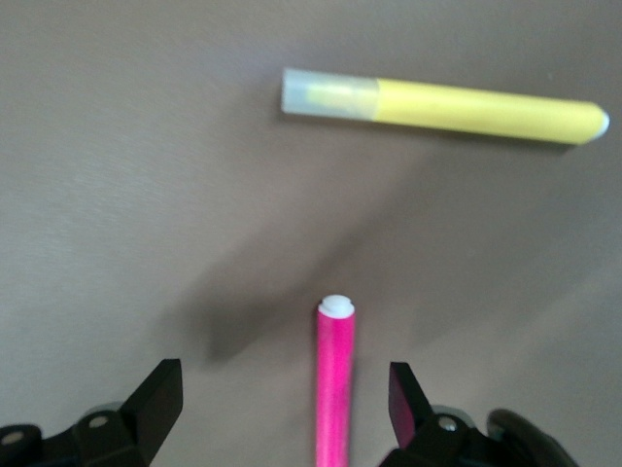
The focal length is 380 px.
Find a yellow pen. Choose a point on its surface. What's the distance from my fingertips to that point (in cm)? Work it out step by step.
Where the fingertips would meet: at (288, 372), depth ≈ 16.4 cm
Yellow pen: at (323, 94), depth ≈ 14.0 cm
Ahead = object depth - fingertip depth = 14.0 - 16.4 = -2.4 cm
Right of the fingertips ≈ 1.4 cm
Down from the fingertips ≈ -11.2 cm
Distance = √(ahead² + right² + down²) = √((-2.4)² + 1.4² + (-11.2)²) = 11.5 cm
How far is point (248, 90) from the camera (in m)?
0.145
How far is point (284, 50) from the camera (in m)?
0.143
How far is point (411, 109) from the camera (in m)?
0.144
